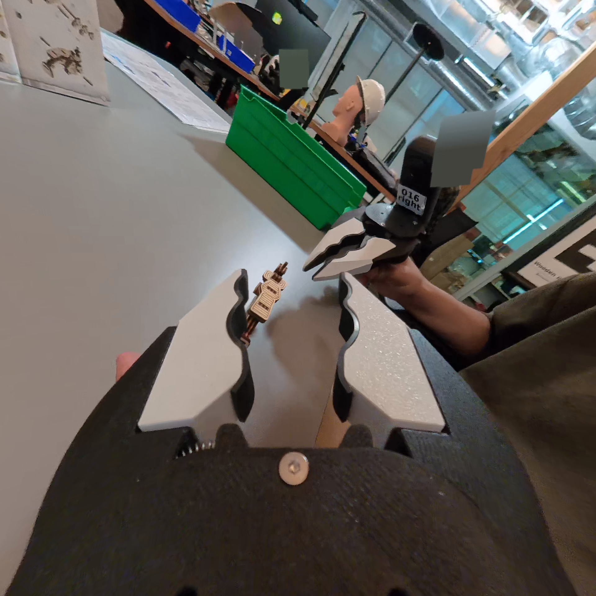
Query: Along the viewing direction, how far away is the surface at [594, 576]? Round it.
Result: 15 cm
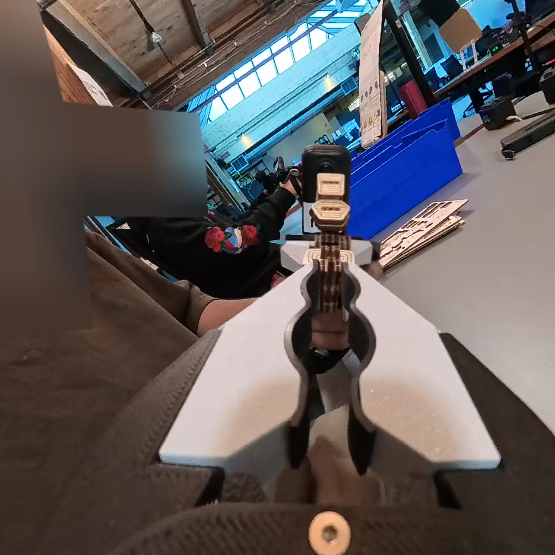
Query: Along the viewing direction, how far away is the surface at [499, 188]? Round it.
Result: 46 cm
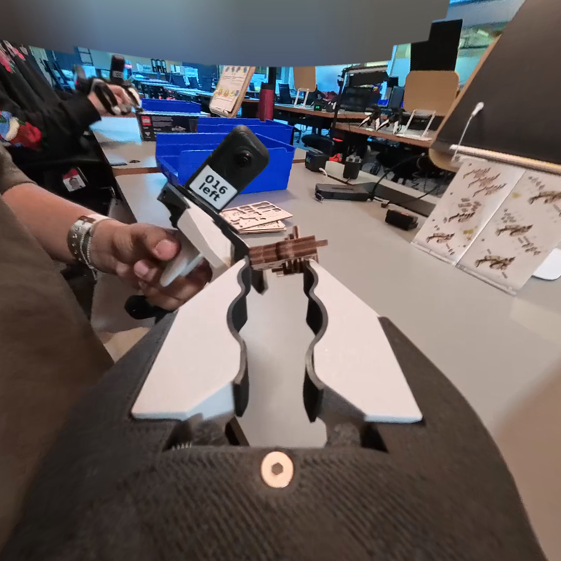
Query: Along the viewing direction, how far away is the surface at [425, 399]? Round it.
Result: 7 cm
